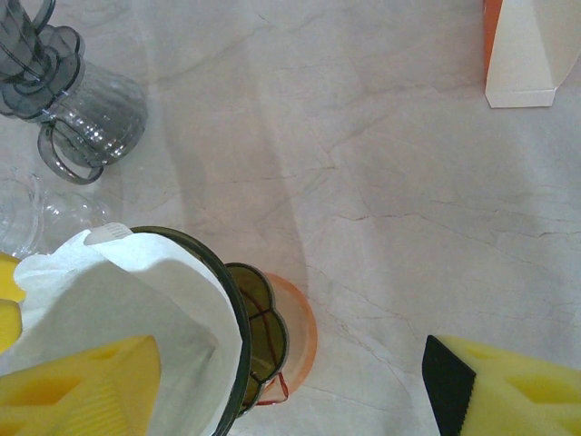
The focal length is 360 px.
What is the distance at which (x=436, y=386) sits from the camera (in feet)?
0.283

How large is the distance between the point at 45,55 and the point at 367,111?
284 millimetres

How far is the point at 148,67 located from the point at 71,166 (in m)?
0.147

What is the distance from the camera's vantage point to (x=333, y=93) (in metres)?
0.345

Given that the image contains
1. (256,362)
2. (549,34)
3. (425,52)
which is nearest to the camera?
(256,362)

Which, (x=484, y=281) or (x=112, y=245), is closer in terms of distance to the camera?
(x=112, y=245)

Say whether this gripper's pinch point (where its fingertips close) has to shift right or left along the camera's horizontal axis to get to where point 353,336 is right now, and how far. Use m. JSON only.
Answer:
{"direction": "right", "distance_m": 0.052}

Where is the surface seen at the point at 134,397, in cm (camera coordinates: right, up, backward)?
(-3.4, -4.0, -8.0)

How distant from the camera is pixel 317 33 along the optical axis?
0.368m

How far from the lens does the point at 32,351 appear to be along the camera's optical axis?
15.7 cm

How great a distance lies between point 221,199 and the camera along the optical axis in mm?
346

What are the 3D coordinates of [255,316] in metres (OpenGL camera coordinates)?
(-0.018, -0.058, -0.214)

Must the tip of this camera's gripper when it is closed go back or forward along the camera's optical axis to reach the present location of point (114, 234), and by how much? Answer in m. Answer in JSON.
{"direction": "forward", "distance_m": 0.056}

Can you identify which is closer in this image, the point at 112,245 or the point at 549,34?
the point at 112,245

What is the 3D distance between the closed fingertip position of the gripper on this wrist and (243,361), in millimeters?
49

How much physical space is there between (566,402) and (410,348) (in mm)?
223

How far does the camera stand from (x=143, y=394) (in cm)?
8.4

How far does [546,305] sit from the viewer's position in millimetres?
256

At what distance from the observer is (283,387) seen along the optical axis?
212 millimetres

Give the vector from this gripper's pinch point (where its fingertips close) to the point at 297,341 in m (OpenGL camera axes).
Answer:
(0.007, -0.064, -0.196)

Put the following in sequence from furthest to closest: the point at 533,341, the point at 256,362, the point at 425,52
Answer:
the point at 425,52
the point at 533,341
the point at 256,362

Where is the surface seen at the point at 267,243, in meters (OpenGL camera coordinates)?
(-0.017, -0.022, -0.322)

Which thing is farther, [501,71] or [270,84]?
[270,84]

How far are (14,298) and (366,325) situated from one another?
0.231 meters

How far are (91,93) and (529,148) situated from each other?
38.2cm

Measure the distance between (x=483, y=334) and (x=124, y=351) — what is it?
26.4cm

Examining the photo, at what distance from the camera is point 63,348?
0.542 ft
